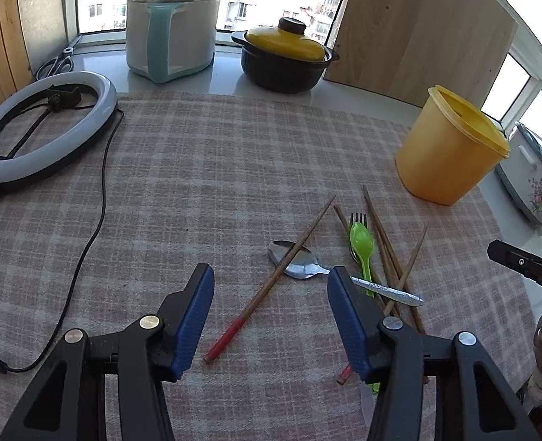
Work out how far the green plastic spoon at (361, 239) is from the camera's viewpoint. Use mm. Leave out the unit. Answer: 256
what depth is the metal spoon at (297, 263) at
Use mm. Leave out the unit. Answer: 249
How far from the surface at (358, 359) is the white-and-teal cooker at (173, 34) in mm? Leave out the unit. Answer: 421
In this picture, how far from the camera is the surface at (228, 105) in mm? Leave out the unit. Answer: 370
